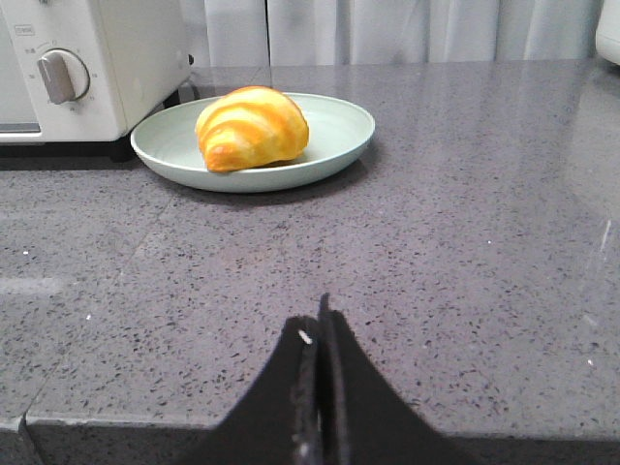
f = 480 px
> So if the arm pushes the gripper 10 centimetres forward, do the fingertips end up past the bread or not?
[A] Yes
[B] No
B
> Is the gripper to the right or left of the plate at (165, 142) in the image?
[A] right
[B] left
A
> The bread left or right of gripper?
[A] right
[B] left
B
